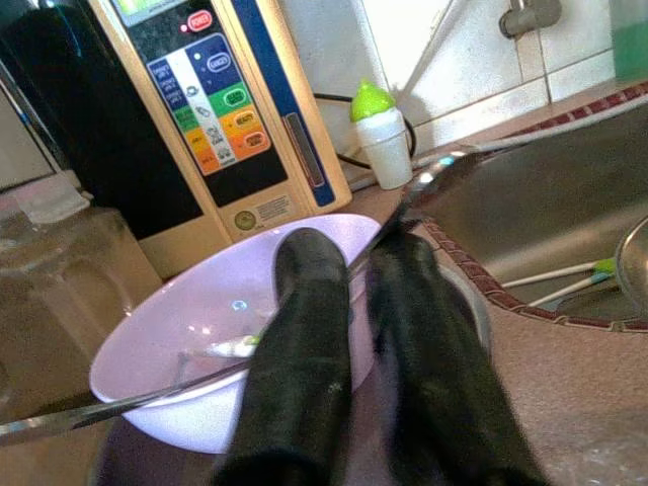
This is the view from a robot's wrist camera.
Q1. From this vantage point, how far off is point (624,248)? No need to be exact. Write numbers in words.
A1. Thirty-three centimetres

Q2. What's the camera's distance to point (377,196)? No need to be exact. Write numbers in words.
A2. Forty-five centimetres

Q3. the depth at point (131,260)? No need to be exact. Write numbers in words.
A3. Thirty-one centimetres

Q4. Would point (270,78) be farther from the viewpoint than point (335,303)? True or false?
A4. True

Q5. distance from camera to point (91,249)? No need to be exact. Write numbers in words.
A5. Twenty-eight centimetres

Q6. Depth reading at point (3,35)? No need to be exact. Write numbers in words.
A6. Thirty-two centimetres

